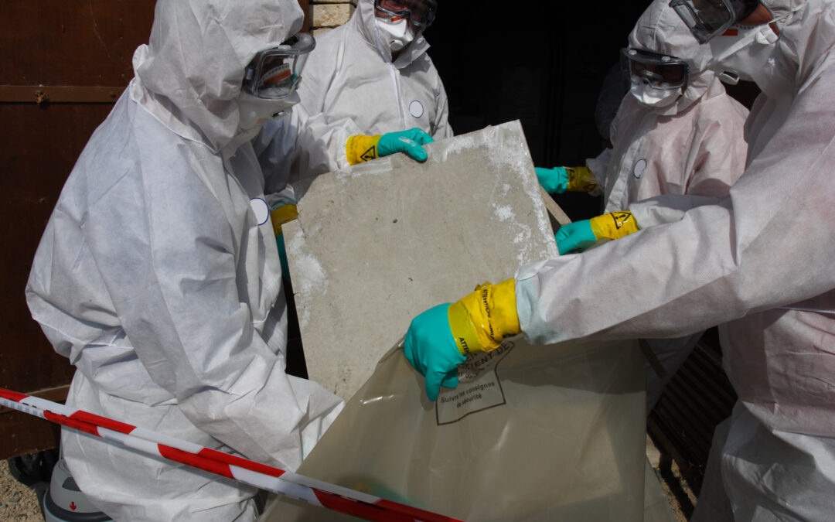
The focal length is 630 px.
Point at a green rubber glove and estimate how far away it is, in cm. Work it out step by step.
Position in the image: (460, 332)
Edge pixels: (414, 367), (515, 291)
Span in pixels = √((515 − 414)² + (367 − 291)²) = 126 px
Actual span ≈ 19.5 cm
Depth = focal length × actual span / span in pixels = 630 × 19.5 / 126 = 97.5 cm
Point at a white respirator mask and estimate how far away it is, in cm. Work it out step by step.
Position in the image: (744, 54)
Edge pixels: (710, 69), (779, 37)
Span in pixels = √((779 − 710)² + (69 − 37)²) = 76 px
Actual span ≈ 12.9 cm
Depth = focal length × actual span / span in pixels = 630 × 12.9 / 76 = 106.9 cm
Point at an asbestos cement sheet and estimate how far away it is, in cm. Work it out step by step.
Position in the image: (408, 243)
Edge pixels: (301, 322), (529, 156)
Span in pixels = √((529 − 301)² + (322 − 156)²) = 282 px
Actual span ≈ 54.8 cm
Depth = focal length × actual span / span in pixels = 630 × 54.8 / 282 = 122.4 cm
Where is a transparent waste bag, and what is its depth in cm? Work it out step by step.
Position in the image: (494, 438)
Edge pixels: (270, 501), (645, 417)
Span in pixels = √((645 − 270)² + (501 − 417)²) = 384 px
Actual span ≈ 61.4 cm
Depth = focal length × actual span / span in pixels = 630 × 61.4 / 384 = 100.7 cm
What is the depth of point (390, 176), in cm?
125.5
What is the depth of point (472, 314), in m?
0.980
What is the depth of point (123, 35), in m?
1.648
